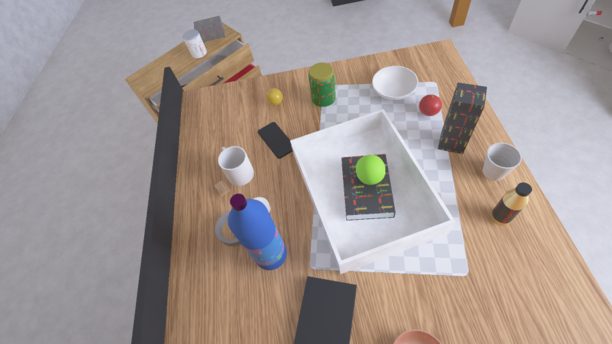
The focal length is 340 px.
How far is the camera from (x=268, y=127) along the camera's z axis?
1.153m

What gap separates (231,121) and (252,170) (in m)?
0.246

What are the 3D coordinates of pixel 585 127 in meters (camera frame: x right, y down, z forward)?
(1.507, -0.238, 1.863)

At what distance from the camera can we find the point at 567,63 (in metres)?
2.124

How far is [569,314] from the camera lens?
2.511ft

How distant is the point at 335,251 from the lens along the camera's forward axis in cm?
82.8

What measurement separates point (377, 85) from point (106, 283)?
5.236ft

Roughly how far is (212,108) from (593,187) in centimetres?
182.0

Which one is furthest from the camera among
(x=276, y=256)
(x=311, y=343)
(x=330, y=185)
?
(x=330, y=185)

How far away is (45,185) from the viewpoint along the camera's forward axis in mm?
2101

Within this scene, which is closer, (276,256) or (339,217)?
(276,256)

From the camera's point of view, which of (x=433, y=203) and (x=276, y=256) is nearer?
(x=276, y=256)

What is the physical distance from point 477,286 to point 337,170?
471 mm

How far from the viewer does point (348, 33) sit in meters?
2.527

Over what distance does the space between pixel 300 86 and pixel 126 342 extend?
1.374 m

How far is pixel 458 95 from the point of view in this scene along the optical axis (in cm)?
87.1

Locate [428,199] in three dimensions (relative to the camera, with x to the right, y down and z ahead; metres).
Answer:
(0.328, 0.074, 0.924)

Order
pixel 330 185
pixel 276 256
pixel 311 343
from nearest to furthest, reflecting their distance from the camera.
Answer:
pixel 311 343
pixel 276 256
pixel 330 185

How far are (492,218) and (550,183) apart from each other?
1.102m

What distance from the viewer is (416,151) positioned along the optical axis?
3.412 ft

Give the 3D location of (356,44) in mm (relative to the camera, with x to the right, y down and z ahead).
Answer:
(357, -912, 2456)

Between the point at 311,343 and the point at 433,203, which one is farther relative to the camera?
the point at 433,203

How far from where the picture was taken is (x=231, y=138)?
115.8cm
